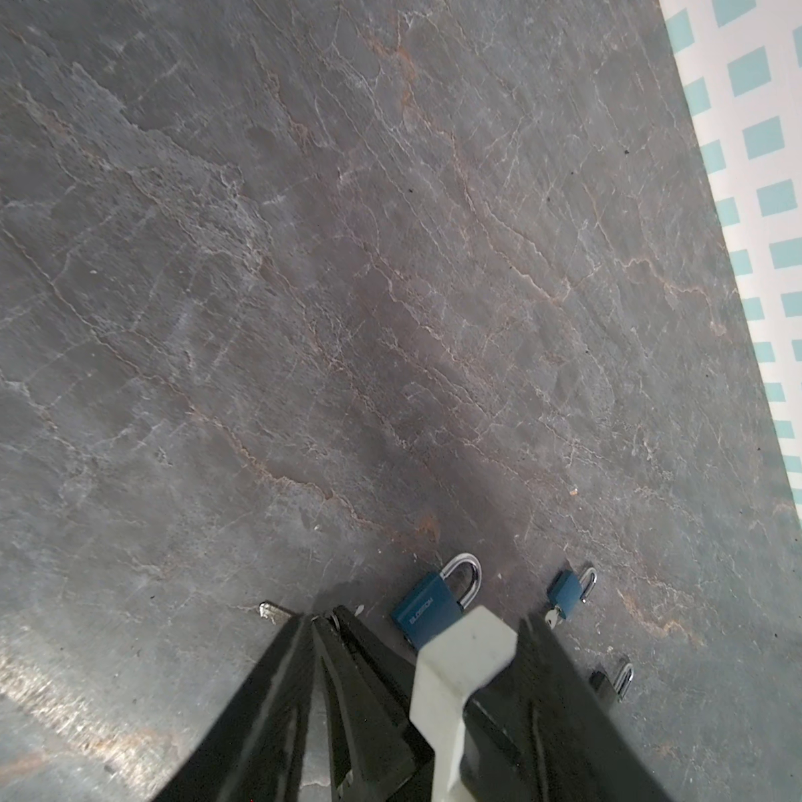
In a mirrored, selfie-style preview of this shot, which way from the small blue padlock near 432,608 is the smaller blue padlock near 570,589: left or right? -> Left
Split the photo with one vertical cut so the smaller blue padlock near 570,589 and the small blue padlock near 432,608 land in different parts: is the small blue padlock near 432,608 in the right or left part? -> Left
